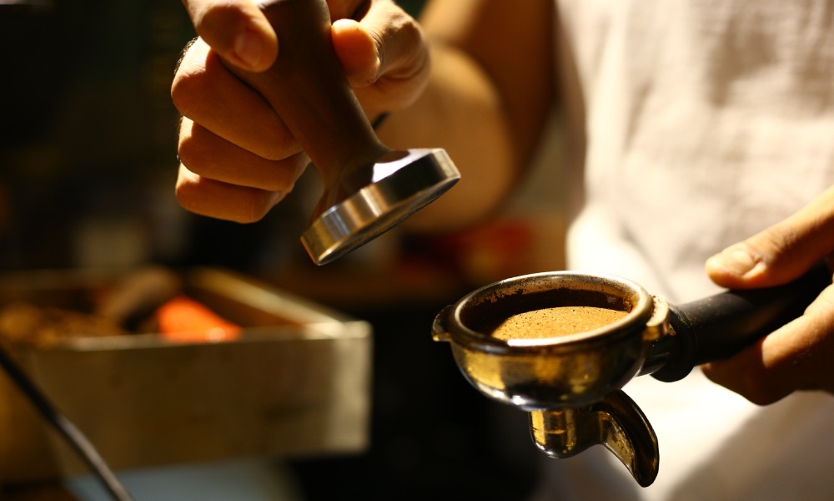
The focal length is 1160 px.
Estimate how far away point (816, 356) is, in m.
0.456
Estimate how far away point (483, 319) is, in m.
0.421
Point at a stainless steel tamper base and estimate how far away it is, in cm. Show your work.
Pixel: (379, 204)
Opposite edges: (308, 250), (449, 159)
Size in pixels = √((449 − 308)² + (250 − 159)²) = 168 px
Real size ≈ 5.7 cm
Distance = focal length × real size / size in pixels = 1160 × 5.7 / 168 = 39.4 cm
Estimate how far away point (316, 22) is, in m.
0.409
